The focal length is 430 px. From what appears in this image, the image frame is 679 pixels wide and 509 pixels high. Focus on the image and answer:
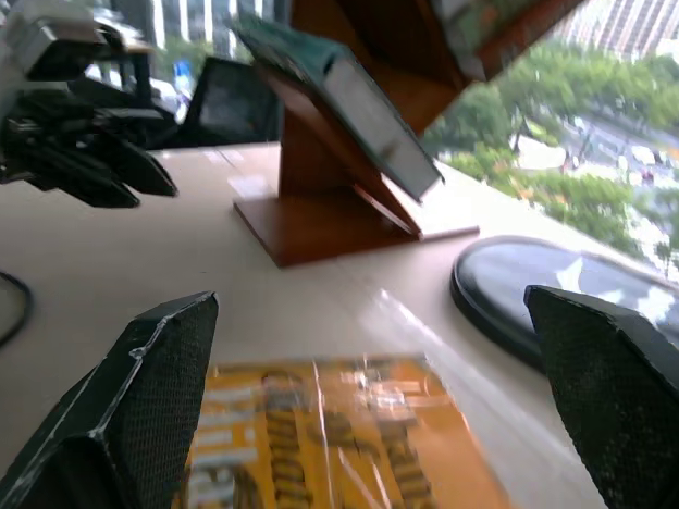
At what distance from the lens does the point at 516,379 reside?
338 millimetres

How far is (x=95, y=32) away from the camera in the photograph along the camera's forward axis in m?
0.273

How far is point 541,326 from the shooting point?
0.097m

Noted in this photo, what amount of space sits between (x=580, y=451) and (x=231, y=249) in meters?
0.410

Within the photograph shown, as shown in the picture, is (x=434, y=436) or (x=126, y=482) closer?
(x=126, y=482)

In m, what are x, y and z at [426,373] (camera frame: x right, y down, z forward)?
(0.062, 0.085, 0.308)

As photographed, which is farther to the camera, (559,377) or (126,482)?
(559,377)

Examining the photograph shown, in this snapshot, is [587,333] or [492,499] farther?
[492,499]

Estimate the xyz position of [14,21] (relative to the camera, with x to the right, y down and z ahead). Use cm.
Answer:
(-19.9, -14.3, 25.7)

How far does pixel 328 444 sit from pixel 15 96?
29.2 cm

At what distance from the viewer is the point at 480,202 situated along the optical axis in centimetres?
68.6

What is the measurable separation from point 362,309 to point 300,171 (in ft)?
0.807

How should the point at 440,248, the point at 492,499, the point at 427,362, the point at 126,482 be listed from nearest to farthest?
the point at 126,482 → the point at 492,499 → the point at 427,362 → the point at 440,248

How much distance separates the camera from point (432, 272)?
0.475 meters

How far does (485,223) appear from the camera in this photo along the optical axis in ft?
2.030

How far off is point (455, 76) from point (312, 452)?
36.3 cm

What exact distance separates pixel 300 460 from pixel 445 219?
1.451 ft

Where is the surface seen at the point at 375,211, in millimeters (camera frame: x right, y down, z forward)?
(48, -57, 576)

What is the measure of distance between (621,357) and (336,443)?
0.664 ft

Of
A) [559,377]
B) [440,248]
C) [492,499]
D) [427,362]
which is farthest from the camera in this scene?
[440,248]

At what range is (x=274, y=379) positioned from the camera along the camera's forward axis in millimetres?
283

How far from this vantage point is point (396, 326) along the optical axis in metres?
0.380

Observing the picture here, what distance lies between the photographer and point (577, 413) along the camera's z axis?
8.2cm
